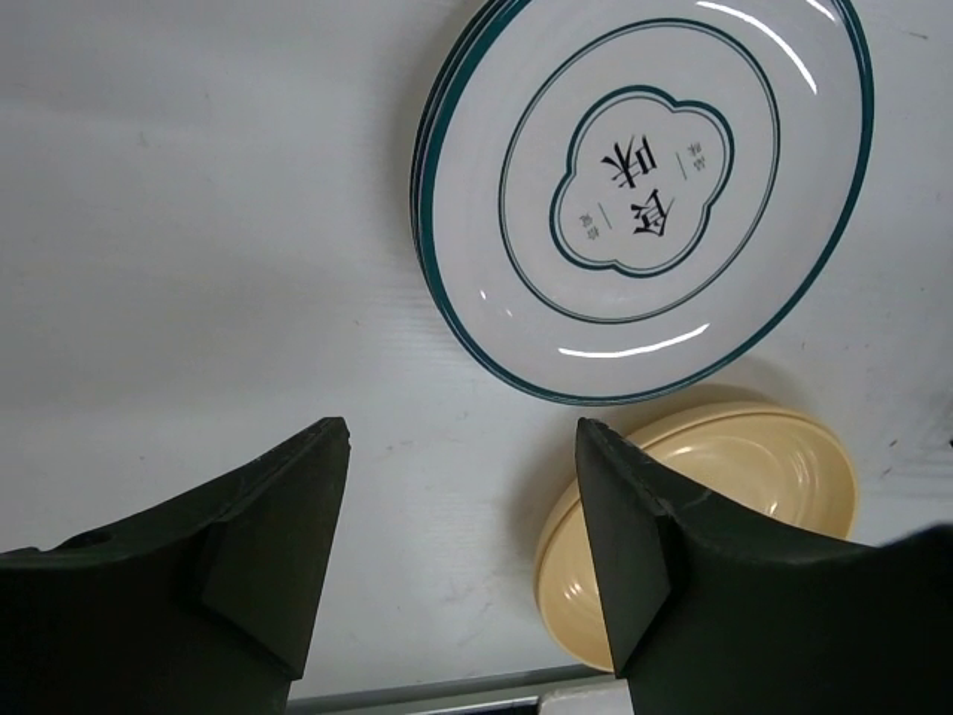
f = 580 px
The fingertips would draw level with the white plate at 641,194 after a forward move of 12 cm.
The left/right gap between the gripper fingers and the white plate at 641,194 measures 7 cm to the right.
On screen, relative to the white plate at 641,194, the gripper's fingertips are lower.
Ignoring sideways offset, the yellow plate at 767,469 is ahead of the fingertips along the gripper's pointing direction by 9 cm.
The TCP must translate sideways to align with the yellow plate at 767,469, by 18 cm to the right.
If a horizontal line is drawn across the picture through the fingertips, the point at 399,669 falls below it.
